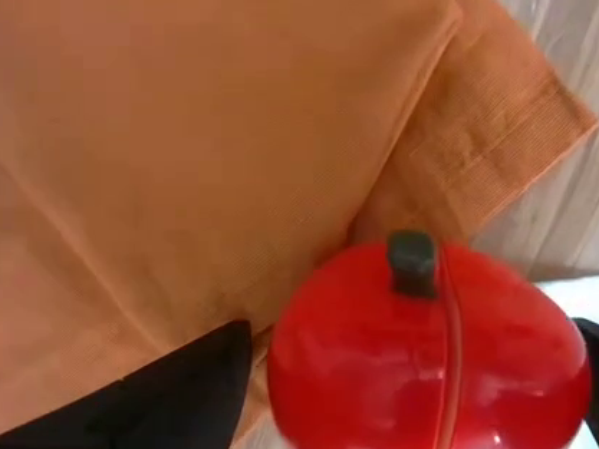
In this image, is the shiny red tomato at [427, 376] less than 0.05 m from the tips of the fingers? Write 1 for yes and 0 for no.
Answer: 1
